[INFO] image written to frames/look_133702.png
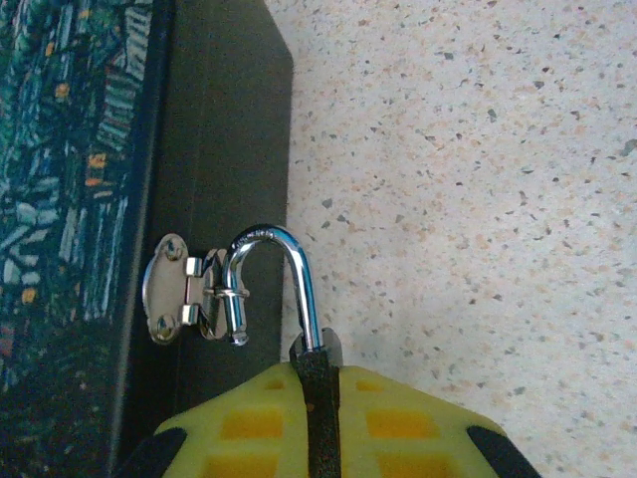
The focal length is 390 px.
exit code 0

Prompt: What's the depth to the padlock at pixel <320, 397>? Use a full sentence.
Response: Seen from the camera, the padlock at pixel <320, 397> lies at a depth of 82 millimeters.

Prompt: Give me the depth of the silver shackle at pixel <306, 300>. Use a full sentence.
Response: In this image, the depth of the silver shackle at pixel <306, 300> is roughly 87 millimeters.

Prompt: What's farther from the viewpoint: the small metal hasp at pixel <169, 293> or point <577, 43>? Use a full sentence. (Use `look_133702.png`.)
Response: Between the small metal hasp at pixel <169, 293> and point <577, 43>, the more distant from the lens is point <577, 43>.

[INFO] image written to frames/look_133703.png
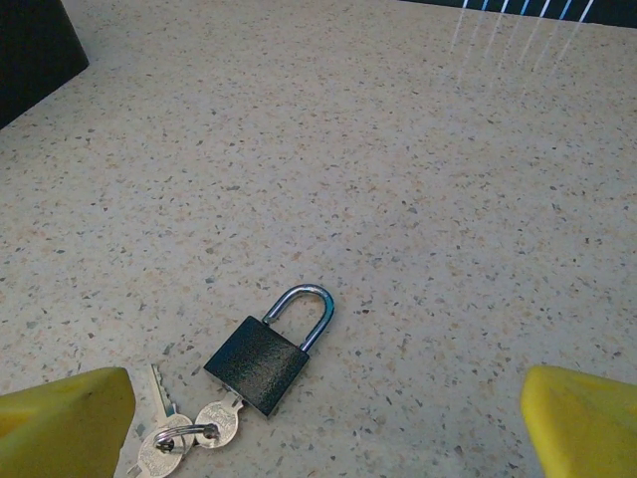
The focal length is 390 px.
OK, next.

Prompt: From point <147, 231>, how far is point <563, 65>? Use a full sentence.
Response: As the crow flies, point <147, 231> to point <563, 65> is 342 millimeters.

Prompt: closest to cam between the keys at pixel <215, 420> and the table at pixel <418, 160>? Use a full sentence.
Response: Between the keys at pixel <215, 420> and the table at pixel <418, 160>, the lens is nearest to the keys.

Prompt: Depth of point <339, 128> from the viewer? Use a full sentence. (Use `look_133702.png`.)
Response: Point <339, 128> appears at a camera distance of 165 millimeters.

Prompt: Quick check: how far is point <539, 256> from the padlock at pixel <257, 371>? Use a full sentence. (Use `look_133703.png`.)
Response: Point <539, 256> and the padlock at pixel <257, 371> sit about 153 millimeters from each other.

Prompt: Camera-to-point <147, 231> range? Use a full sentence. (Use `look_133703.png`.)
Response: In camera coordinates, point <147, 231> has a depth of 201 millimeters.

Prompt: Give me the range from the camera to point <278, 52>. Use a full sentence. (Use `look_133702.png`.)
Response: The distance between the lens and point <278, 52> is 156 millimeters.

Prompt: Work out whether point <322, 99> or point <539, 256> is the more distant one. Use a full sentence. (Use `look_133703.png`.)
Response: Between point <539, 256> and point <322, 99>, the one that lies farther from the camera is point <322, 99>.

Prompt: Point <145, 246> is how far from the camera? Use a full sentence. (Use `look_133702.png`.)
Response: Point <145, 246> appears at a camera distance of 78 millimeters.

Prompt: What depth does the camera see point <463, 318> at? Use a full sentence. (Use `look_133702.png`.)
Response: The distance from the camera to point <463, 318> is 137 millimeters.

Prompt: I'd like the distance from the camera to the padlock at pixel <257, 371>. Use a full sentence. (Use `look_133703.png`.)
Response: The scene depth at the padlock at pixel <257, 371> is 149 millimeters.

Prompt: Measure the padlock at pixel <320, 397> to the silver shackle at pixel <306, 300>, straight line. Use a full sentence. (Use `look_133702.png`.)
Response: In the real scene, the padlock at pixel <320, 397> and the silver shackle at pixel <306, 300> are separated by 21 millimeters, point to point.

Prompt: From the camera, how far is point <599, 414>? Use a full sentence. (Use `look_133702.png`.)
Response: Measured from the camera, point <599, 414> is 121 millimeters away.

